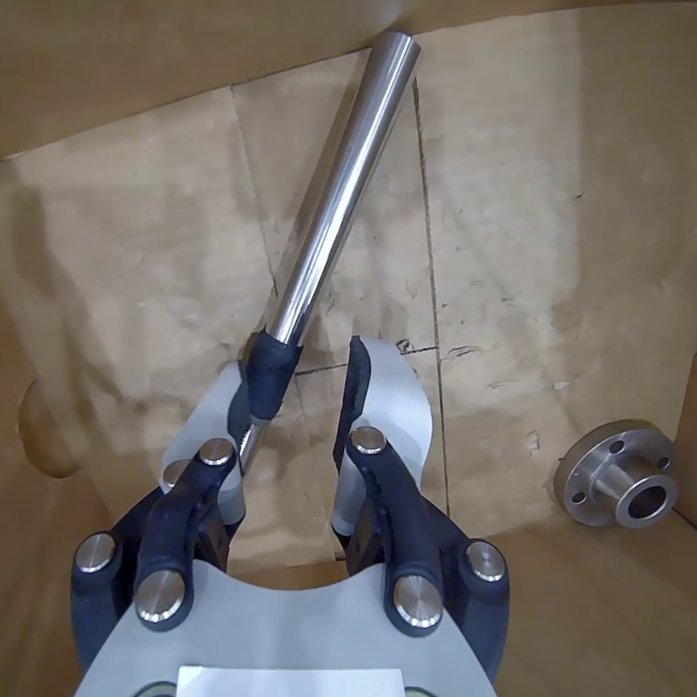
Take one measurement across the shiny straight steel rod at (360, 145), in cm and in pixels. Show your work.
Physical span: about 10.7 cm
Opposite edges: (285, 343), (403, 33)
Span in the image = sqrt((403 - 285)^2 + (343 - 33)^2) = 332 px
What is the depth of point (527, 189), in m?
0.121
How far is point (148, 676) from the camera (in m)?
0.048
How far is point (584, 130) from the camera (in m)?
0.113
